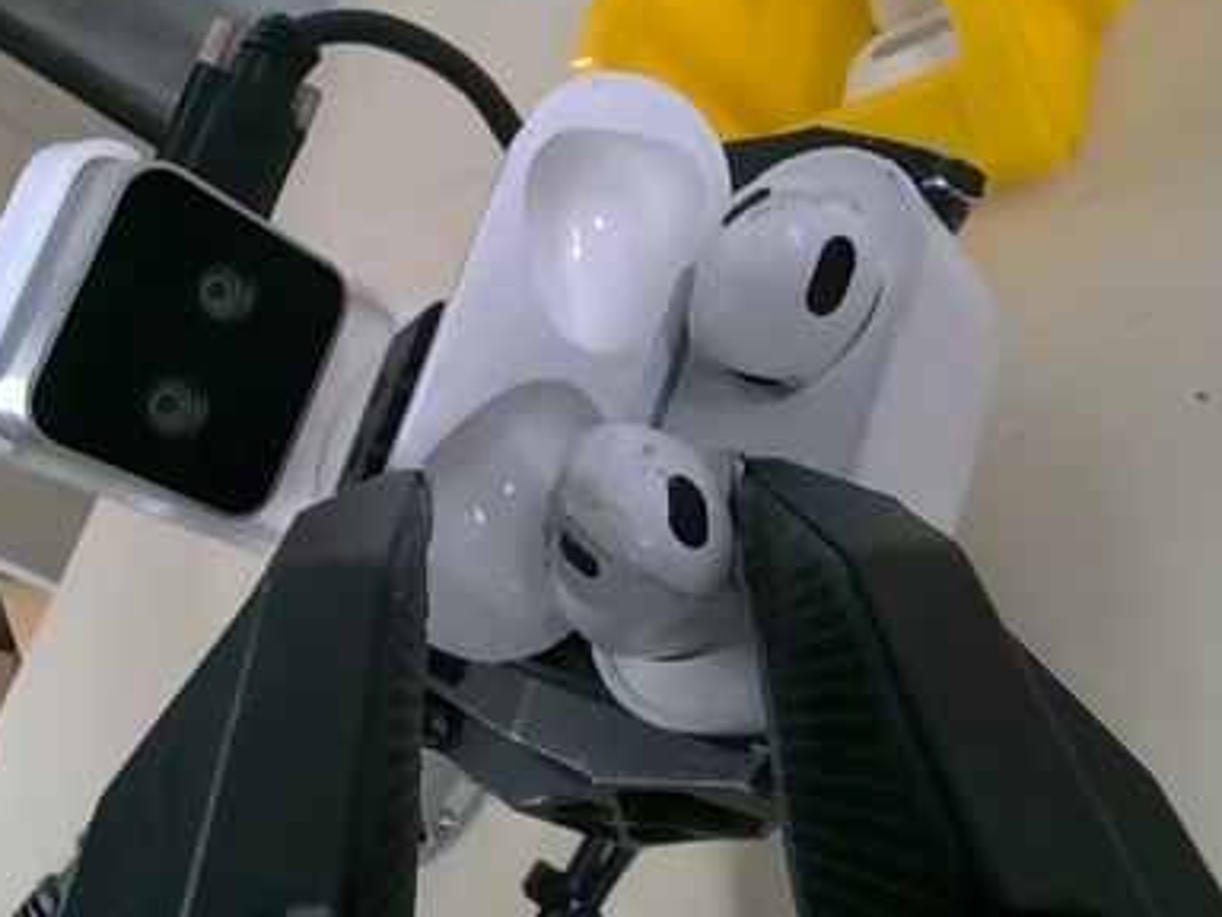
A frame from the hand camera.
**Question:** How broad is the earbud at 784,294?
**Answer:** ~0.6in.

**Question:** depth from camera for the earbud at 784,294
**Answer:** ~4.3in.

